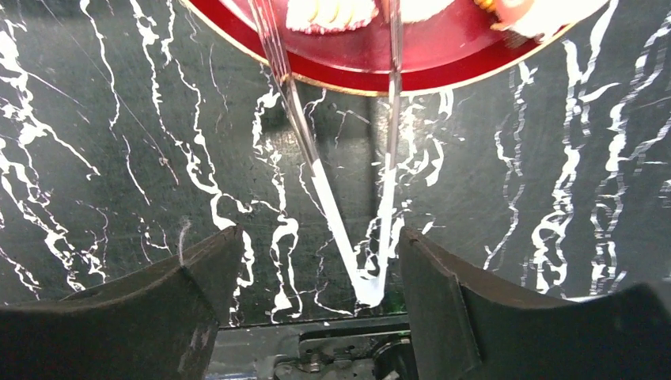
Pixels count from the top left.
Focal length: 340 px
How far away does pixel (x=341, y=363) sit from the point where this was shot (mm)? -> Close to 337 millimeters.
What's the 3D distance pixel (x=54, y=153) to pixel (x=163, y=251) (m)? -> Approximately 0.101 meters.
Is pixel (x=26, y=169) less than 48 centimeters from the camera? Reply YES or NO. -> YES.
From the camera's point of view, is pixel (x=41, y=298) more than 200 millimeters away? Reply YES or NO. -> YES.
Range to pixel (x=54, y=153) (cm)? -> It's about 23.7 centimeters away.
